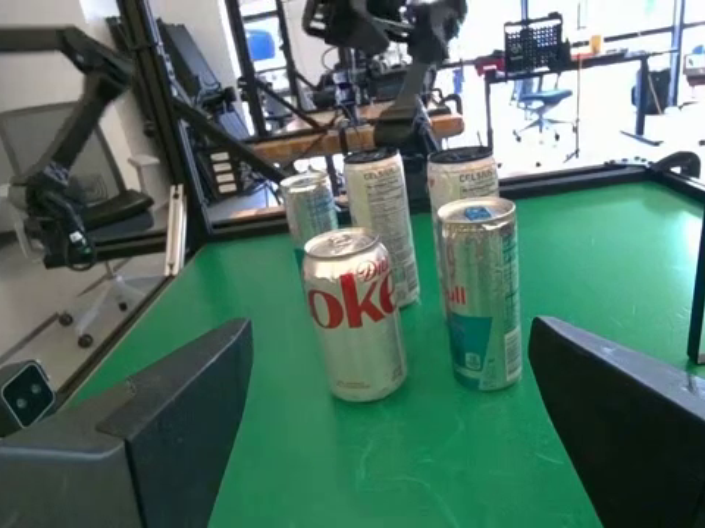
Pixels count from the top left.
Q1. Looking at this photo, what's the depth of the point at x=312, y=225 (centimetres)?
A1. 49 centimetres

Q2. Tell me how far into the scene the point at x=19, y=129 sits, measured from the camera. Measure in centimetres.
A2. 232 centimetres

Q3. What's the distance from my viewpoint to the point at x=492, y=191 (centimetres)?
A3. 39 centimetres

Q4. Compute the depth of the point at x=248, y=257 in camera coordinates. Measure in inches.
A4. 28 inches

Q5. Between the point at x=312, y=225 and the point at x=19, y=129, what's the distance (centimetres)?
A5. 249 centimetres

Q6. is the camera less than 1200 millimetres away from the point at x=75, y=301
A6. no

